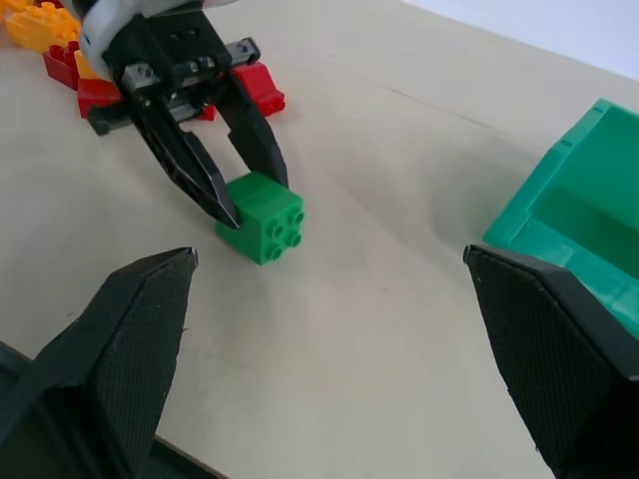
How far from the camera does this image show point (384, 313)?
0.21m

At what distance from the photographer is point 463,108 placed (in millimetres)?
418

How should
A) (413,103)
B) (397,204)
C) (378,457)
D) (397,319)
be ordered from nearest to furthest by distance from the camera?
(378,457) < (397,319) < (397,204) < (413,103)

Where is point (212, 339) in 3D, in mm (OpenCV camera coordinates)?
(-49, 49, 188)

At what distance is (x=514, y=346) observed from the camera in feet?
0.26

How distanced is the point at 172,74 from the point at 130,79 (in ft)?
0.06

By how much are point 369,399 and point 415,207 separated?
14.9 centimetres

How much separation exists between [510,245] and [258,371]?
0.17 meters

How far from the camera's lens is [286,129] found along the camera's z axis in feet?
1.07

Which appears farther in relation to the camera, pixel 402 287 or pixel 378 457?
pixel 402 287

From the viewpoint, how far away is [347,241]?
0.815 feet

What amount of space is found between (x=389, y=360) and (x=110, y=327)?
0.16m

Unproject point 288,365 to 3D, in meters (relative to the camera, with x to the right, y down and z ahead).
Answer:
(-0.013, 0.061, 0.187)

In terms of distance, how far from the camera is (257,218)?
0.20m

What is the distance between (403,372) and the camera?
193 millimetres

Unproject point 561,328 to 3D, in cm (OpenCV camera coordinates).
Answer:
(4.1, 1.5, 6.6)

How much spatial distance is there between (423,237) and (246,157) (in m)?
0.13

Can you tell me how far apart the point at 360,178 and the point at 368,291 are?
0.347 feet

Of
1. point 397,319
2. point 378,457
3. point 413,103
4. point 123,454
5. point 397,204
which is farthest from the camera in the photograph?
point 413,103

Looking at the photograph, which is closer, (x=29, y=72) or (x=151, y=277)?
(x=151, y=277)

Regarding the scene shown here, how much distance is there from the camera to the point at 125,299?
6.8cm

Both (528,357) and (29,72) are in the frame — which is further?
(29,72)

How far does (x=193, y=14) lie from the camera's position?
0.645 feet
